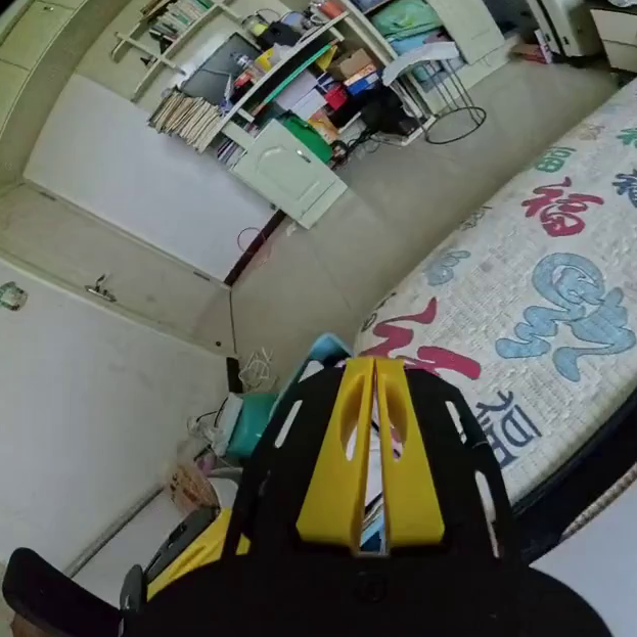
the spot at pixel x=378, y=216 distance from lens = 169.5 cm.
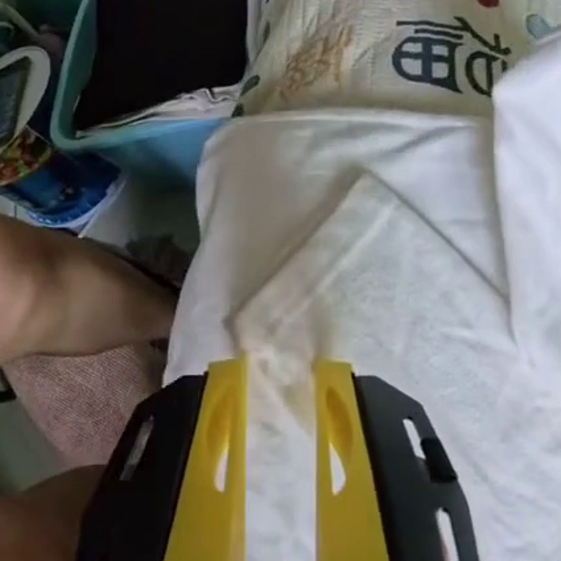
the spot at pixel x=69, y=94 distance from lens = 60.2 cm.
